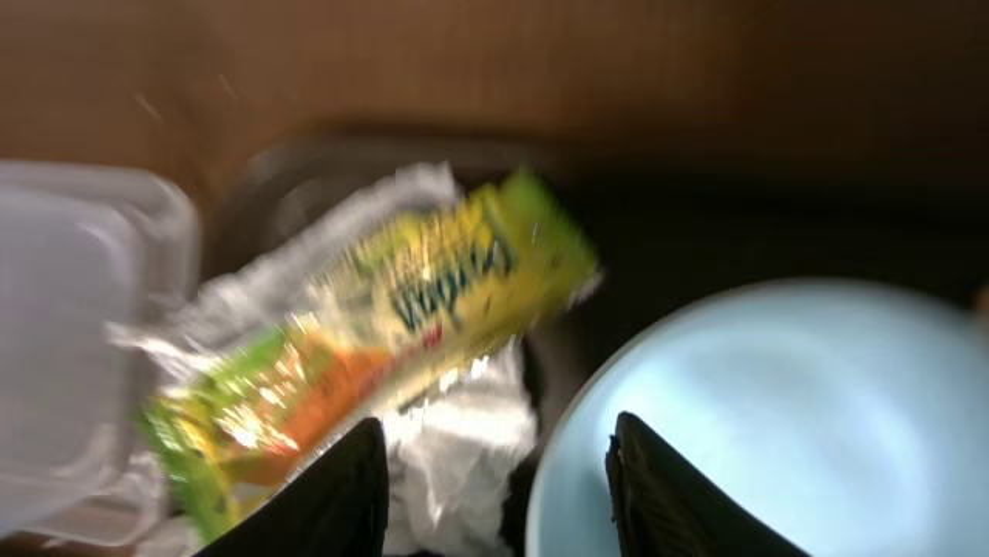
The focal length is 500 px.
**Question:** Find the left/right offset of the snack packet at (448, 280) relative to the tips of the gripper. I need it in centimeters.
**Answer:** left 1.2

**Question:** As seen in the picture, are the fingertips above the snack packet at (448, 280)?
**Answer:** no

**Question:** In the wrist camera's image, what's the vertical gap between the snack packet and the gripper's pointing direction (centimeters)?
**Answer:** up 0.9

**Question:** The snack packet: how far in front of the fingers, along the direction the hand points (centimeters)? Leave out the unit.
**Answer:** 6.2

